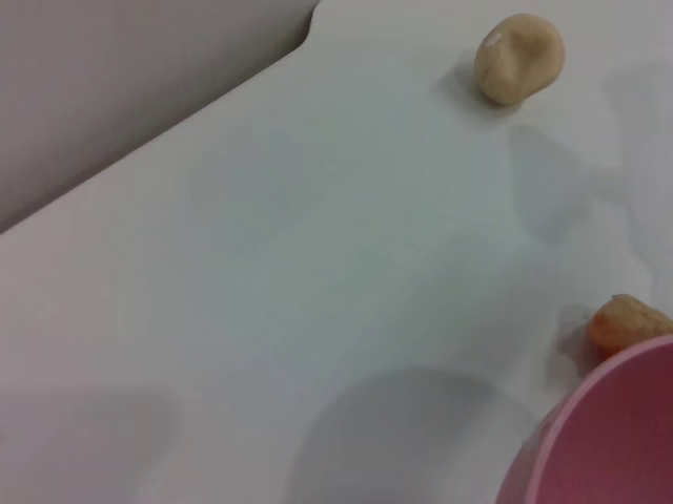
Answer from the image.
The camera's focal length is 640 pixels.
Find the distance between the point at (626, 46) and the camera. 53.0 cm
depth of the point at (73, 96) 34.5 cm
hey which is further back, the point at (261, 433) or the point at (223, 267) The point at (223, 267)
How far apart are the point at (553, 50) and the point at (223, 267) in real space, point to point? 26.6 cm
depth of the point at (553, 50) 43.2 cm
